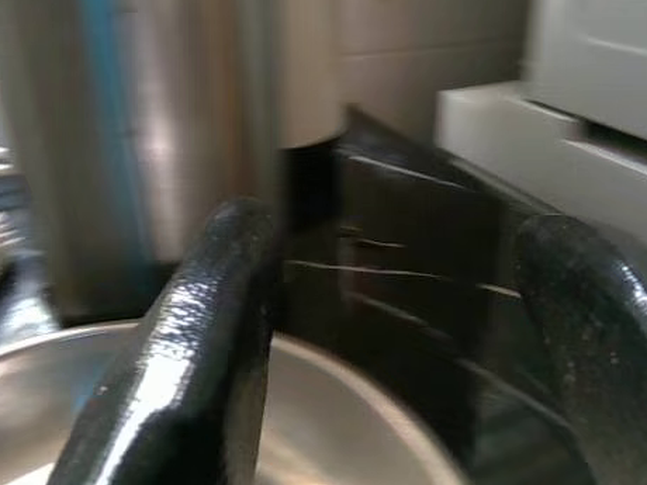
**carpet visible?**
Nope

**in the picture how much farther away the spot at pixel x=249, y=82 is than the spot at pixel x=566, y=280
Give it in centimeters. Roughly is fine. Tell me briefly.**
It's 14 cm deeper.

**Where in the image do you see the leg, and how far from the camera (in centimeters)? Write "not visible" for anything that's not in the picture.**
not visible

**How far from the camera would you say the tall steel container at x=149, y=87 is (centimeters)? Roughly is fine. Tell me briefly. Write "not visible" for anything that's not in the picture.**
21 cm from the camera.

